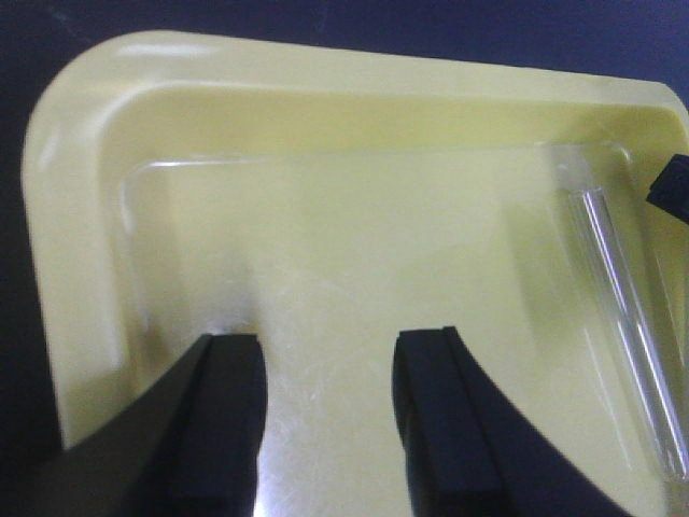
Is it the case that pixel (68, 463) lies farther from the camera than pixel (571, 18)? (yes/no)
No

Out of pixel (457, 447) and pixel (300, 153), which is closer in?
pixel (457, 447)

Is pixel (627, 82) at a shallower depth than pixel (433, 385)? (yes/no)
No

Estimate how far pixel (627, 82) lies from pixel (433, 385) in the physical scene. (in centimeters) Round it. Just the number.
23

What's the distance to pixel (622, 128) from the camera position? (in centimeters) Round it. Just the number.
28

how far pixel (300, 153) from pixel (622, 128)
(in centimeters) Round it. Just the number.
19

